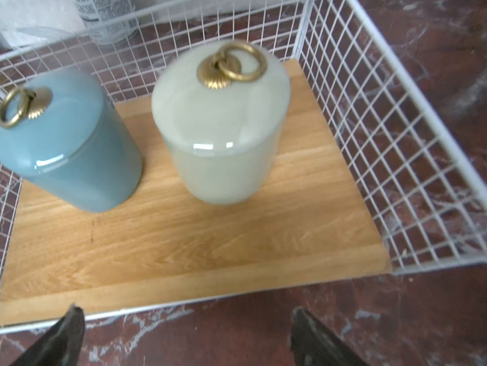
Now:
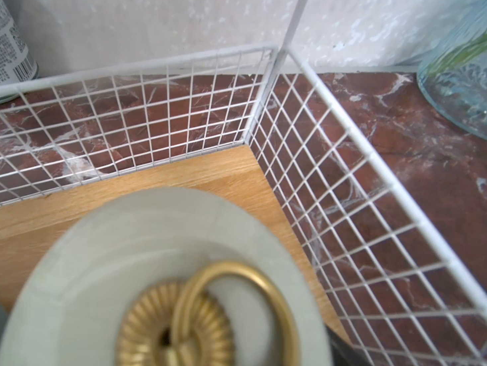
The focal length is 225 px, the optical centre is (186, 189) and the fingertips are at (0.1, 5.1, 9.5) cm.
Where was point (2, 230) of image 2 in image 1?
[129, 112]
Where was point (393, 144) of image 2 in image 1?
[441, 42]
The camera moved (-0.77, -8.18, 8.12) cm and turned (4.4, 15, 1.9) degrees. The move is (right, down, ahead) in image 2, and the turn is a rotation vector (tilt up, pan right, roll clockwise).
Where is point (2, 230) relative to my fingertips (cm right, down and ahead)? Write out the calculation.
In image 1: (129, 112)
Lens distortion: small, but non-square pixels can throw off triangulation
Estimated depth ≈ 14.2 cm
Right of the camera ≈ -11.7 cm
Down from the camera ≈ 2.4 cm
Offset = (right, down, depth) − fingertips = (-11.7, 2.4, 14.2) − (0.1, 5.1, 9.5) = (-11.8, -2.7, 4.7) cm
Is that point where the fingertips would close? no
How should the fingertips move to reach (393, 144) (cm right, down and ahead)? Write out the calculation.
In image 1: (441, 42)
Lens distortion: small
Without the rotation = (441, 42) rotated by (-4.4, -15, -1.9) degrees = (326, 86)
Disparity in x = 326 − 393 = -67 px
Pixels from centre = 326 − 186 = 140 px
Depth = (focal length × move right − pixels from centre × move ahead) / disparity = (225 × (-0.77) − 140 × 8.12) / (-67) = (-173.25 − 1136.8) / (-67) = -1310.05 / (-67) = 19.6 cm
Right of the camera ≈ 18.1 cm
Down from the camera ≈ -3.6 cm
Offset = (right, down, depth) − fingertips = (18.1, -3.6, 19.6) − (0.1, 5.1, 9.5) = (18.0, -8.7, 10.1) cm
Is that point where the fingertips would close? no
